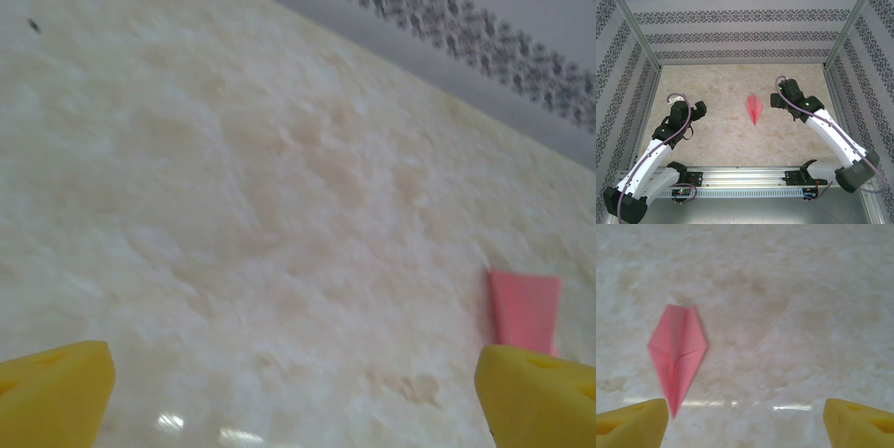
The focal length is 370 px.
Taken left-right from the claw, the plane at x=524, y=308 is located 24 centimetres to the right.
